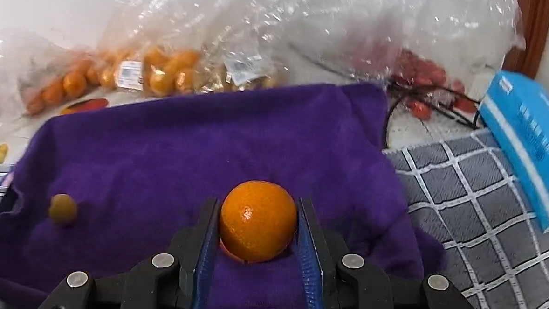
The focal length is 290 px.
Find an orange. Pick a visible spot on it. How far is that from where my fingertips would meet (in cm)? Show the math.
Where the fingertips would meet: pixel (260, 213), depth ≈ 12.9 cm
Orange: pixel (257, 220), depth ≈ 10.0 cm
Ahead = object depth − fingertip depth = 10.0 − 12.9 = -2.9 cm
Right of the fingertips ≈ -0.1 cm
Down from the fingertips ≈ -0.6 cm
Total distance = √(ahead² + right² + down²) = √((-2.9)² + (-0.1)² + (-0.6)²) = 3.0 cm
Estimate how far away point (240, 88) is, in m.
0.310
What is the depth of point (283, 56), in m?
0.298
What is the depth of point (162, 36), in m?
0.345
